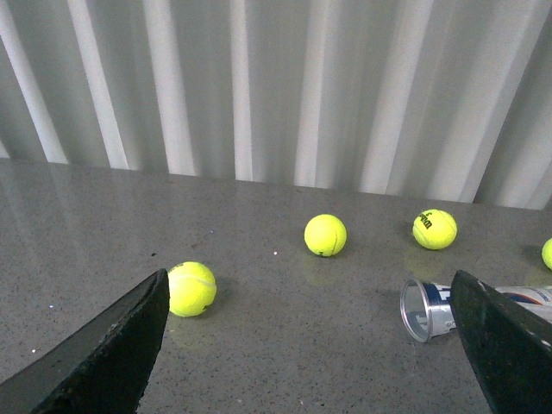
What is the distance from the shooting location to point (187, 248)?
1.821 ft

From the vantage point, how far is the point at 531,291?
0.38 meters

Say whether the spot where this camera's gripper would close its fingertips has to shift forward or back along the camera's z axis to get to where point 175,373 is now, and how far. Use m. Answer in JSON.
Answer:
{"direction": "forward", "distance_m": 0.266}

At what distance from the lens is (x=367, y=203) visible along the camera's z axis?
723 mm

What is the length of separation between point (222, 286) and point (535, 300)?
376mm

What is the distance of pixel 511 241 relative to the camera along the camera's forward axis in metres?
0.63

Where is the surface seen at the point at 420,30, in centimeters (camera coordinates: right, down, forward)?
(24.4, -30.6, 57.5)

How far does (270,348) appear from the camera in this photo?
0.40m

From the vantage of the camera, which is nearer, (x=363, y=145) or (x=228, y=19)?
(x=228, y=19)

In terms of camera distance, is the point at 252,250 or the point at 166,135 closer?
the point at 252,250

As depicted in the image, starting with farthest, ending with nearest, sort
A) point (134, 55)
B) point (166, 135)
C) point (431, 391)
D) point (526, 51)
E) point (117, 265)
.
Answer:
point (166, 135) → point (134, 55) → point (526, 51) → point (117, 265) → point (431, 391)

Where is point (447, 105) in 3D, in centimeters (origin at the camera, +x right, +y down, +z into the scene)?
(33.0, -20.4, 65.6)

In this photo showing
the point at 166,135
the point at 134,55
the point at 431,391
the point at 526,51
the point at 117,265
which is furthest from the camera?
the point at 166,135

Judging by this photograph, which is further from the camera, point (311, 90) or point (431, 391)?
point (311, 90)

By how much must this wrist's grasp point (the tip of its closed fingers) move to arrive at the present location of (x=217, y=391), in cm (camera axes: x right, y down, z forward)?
(-6.9, 16.4, 25.2)

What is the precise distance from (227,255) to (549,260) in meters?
0.52

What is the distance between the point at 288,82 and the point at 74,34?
0.42 meters

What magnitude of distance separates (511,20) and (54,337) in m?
0.81

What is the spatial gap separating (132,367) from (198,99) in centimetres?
67.5

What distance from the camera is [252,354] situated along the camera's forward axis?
15.49 inches

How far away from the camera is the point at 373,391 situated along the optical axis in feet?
1.19

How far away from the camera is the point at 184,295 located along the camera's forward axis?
16.35 inches

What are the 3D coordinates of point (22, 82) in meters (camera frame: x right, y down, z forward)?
(-0.525, -0.269, 0.708)

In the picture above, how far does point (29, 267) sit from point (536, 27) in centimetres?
87.1

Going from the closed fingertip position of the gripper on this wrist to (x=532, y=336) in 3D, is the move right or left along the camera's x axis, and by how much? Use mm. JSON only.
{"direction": "right", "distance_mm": 45}

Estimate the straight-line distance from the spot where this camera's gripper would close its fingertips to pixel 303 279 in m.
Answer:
0.41

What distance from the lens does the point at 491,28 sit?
22.68 inches
